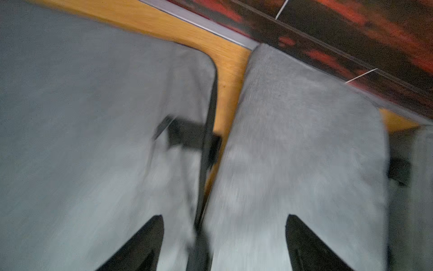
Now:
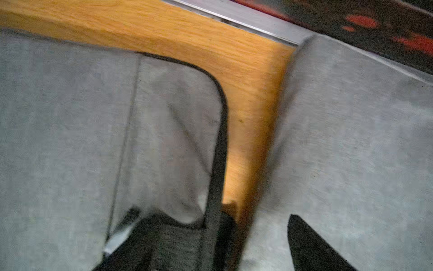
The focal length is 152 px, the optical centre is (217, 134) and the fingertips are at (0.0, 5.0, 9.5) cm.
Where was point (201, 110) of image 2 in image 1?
[204, 72]
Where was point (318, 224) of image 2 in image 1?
[262, 129]
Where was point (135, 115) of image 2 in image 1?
[172, 69]
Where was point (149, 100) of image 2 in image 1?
[179, 63]
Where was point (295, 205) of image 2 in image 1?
[250, 120]
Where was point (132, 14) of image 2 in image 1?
[163, 24]
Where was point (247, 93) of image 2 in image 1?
[227, 72]
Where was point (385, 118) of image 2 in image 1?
[294, 83]
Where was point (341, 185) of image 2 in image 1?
[274, 113]
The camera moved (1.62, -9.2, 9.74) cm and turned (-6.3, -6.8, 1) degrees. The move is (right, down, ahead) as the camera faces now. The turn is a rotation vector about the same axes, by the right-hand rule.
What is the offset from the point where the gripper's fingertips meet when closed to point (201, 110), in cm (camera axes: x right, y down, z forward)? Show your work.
In image 1: (204, 72)
Lens distortion: small, but non-square pixels can throw off triangulation
Depth ≈ 12.2 cm
Right of the camera = (x - centre x) × depth / focal length = (201 - 217) × 12.2 / 152 = -1.3 cm
Down from the camera = (y - centre y) × depth / focal length = (110 - 134) × 12.2 / 152 = -1.9 cm
From the fingertips = (right, down, depth) - fingertips = (-1.3, -1.9, 12.2) - (0.0, 5.0, 9.5) = (-1.3, -6.9, 2.7) cm
Would the fingertips close on that exact spot? no
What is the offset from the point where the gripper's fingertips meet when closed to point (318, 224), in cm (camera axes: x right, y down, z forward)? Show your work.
In image 1: (262, 129)
Lens distortion: small
With the camera's turn undone = (262, 129) rotated by (6.3, 6.8, -1) degrees = (283, 111)
Shift in y = 111 - 224 = -113 px
Pixels from centre = 111 - 134 = -23 px
Depth = (focal length × move down - pixels from centre × move ahead) / shift = (152 × (-9.2) - (-23) × 9.74) / (-113) = (-1398.4 - (-224.02)) / (-113) = -1174.38 / (-113) = 10.4 cm
Right of the camera ≈ 6.9 cm
Down from the camera ≈ 5.8 cm
From the fingertips = (right, down, depth) - fingertips = (6.9, 5.8, 10.4) - (0.0, 5.0, 9.5) = (6.9, 0.8, 0.9) cm
Would the fingertips close on that exact spot? no
